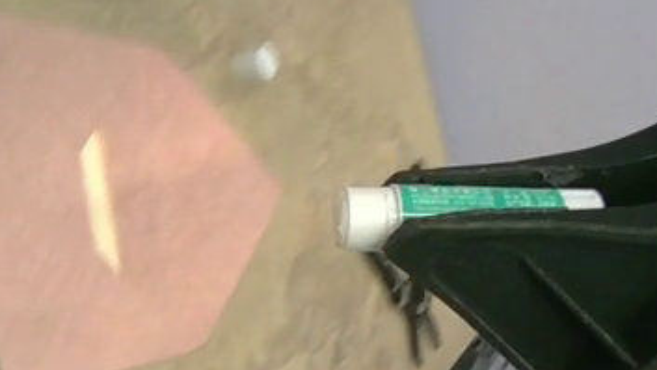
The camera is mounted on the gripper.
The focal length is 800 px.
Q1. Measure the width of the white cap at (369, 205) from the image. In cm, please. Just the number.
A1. 1.6

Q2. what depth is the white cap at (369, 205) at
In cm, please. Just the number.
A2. 21.3

